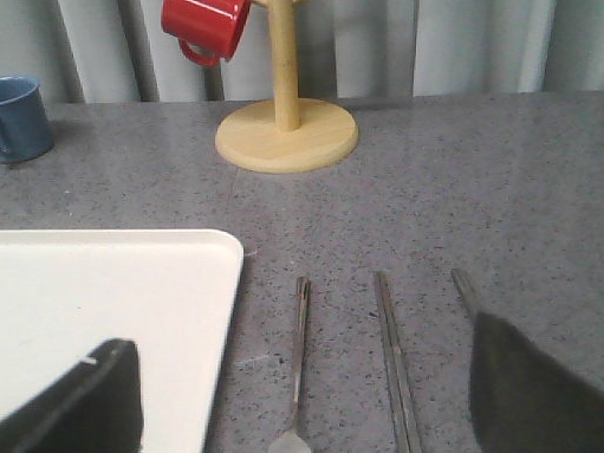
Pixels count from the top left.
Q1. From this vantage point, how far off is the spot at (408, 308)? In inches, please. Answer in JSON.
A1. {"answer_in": 15.7}

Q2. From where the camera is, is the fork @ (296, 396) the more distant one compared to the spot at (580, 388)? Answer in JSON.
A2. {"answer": true}

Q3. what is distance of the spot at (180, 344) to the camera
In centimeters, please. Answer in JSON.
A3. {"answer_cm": 37.9}

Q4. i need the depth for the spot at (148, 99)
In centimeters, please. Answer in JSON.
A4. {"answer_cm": 73.0}

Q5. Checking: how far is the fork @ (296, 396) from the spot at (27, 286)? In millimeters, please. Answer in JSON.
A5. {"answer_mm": 223}

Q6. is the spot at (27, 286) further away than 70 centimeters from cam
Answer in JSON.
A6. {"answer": false}

